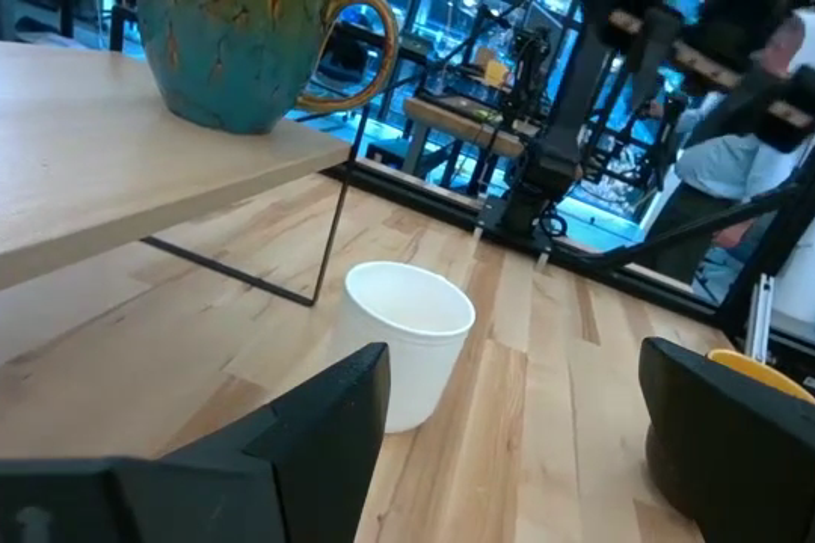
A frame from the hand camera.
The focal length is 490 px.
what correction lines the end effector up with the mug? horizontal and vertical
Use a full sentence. Getting the TCP in line with the mug takes 13.7 cm left and 8.1 cm up.
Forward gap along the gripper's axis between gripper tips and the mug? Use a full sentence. Moving straight along its axis, the tool tip reaches the level of the mug after 18.8 cm.
